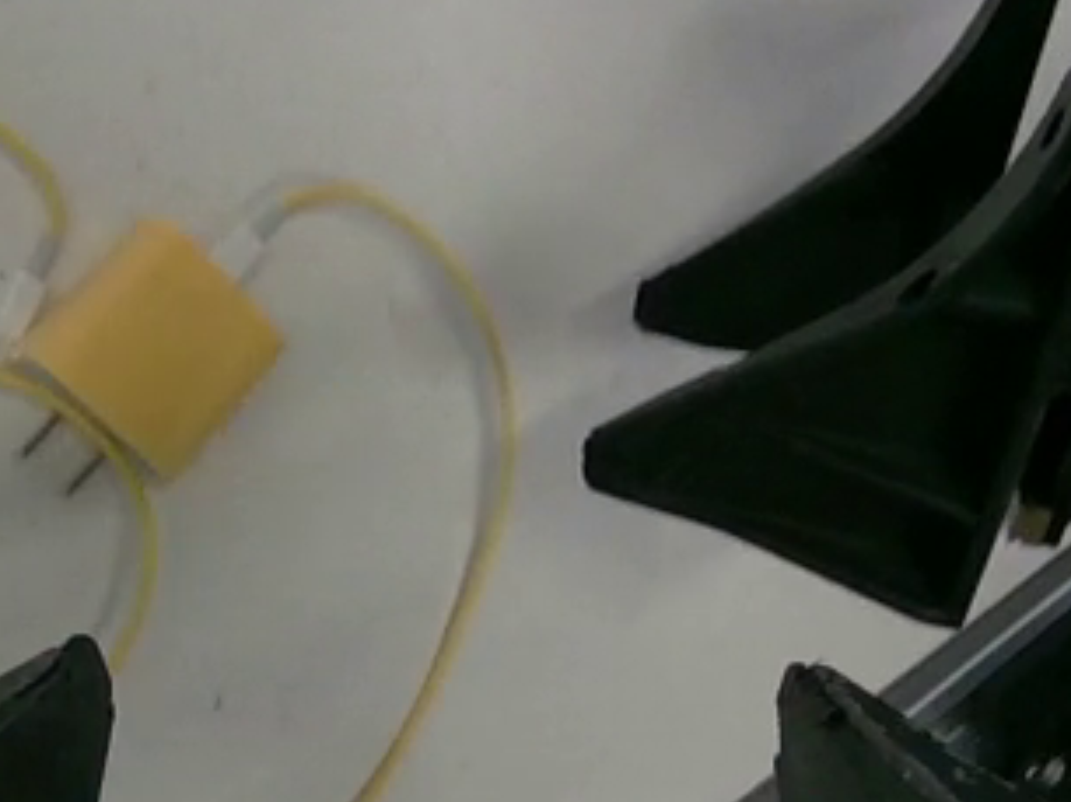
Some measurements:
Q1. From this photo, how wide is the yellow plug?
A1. About 40mm

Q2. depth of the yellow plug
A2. About 289mm

